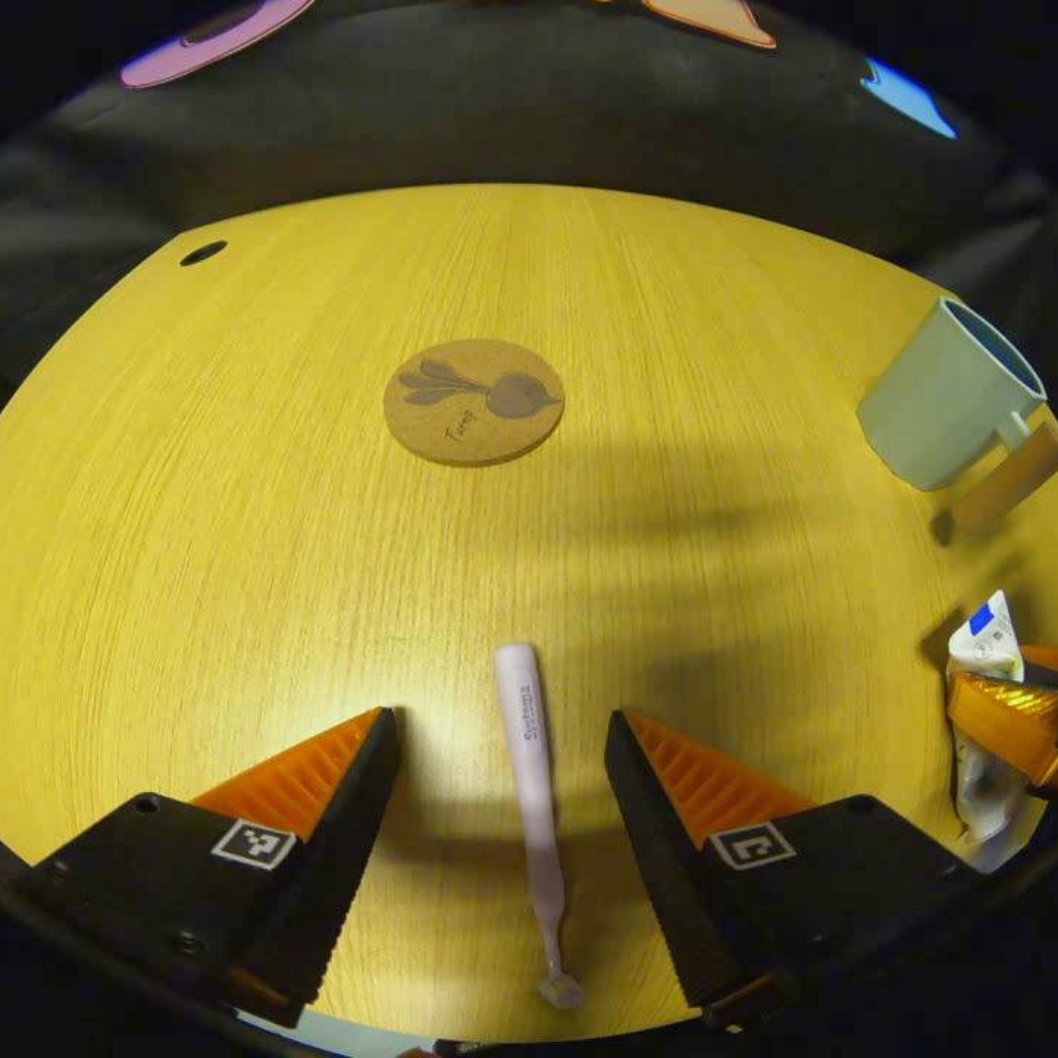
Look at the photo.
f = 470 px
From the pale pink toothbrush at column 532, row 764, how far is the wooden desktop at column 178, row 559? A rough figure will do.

The vector from the pale pink toothbrush at column 532, row 764 to the wooden desktop at column 178, row 559 has a length of 7 inches.

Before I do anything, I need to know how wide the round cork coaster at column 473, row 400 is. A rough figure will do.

The true width of the round cork coaster at column 473, row 400 is 3 inches.

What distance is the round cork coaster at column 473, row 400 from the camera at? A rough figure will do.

Relative to the camera, the round cork coaster at column 473, row 400 sits at a depth of 8 inches.

